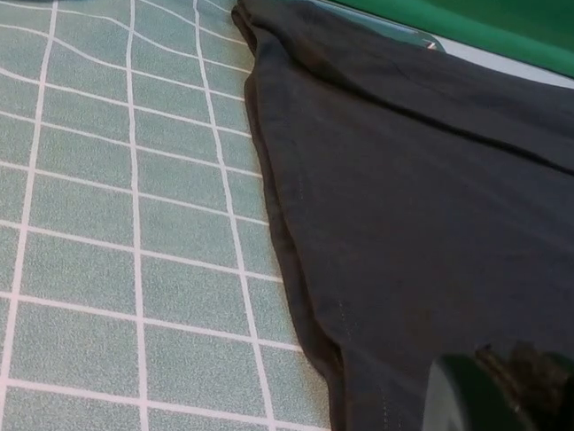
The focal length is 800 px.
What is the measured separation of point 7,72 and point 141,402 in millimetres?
226

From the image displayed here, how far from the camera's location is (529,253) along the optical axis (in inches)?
18.70

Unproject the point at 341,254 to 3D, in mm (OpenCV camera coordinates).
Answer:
(27, 20, 412)

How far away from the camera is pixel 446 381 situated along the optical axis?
11.2cm

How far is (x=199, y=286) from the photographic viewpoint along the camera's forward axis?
1.167 ft

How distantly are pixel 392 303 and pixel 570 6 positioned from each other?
0.439 meters

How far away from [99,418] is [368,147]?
0.287 m

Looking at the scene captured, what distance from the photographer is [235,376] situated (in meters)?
0.322

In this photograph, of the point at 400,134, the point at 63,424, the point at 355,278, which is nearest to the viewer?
the point at 63,424

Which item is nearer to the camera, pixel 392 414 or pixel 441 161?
pixel 392 414

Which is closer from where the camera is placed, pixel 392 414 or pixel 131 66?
pixel 392 414

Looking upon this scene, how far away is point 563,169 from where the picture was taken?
0.596m

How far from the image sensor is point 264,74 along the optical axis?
533 mm

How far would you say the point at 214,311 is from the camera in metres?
0.347

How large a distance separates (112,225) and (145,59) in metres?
0.174

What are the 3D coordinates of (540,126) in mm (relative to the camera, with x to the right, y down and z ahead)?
(193, -69, 643)

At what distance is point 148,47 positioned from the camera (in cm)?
51.7

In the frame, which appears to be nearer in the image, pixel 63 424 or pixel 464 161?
pixel 63 424

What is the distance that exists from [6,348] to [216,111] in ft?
0.794

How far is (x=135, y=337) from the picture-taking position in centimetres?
31.6

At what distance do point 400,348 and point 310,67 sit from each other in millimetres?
267

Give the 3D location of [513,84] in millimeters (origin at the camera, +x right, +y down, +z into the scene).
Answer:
(183, -107, 683)

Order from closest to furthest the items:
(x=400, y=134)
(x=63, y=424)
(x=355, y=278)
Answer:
(x=63, y=424) → (x=355, y=278) → (x=400, y=134)
